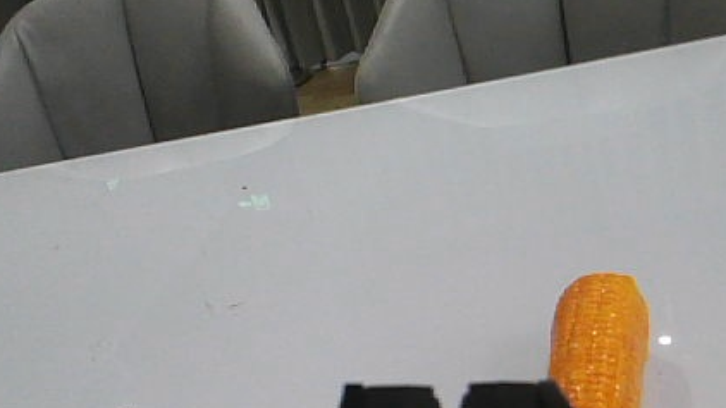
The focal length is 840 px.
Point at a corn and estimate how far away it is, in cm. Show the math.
Position in the image: (602, 319)
Opposite edges: (551, 363), (641, 373)
Apparent span = sqrt((641 - 551)**2 + (373 - 363)**2) = 91 px
Actual span ~ 3.9 cm
Depth = focal length * actual span / apparent span = 840 * 3.9 / 91 = 36.0 cm
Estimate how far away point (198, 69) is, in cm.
120.3
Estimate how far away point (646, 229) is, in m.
0.532
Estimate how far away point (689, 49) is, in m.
0.840
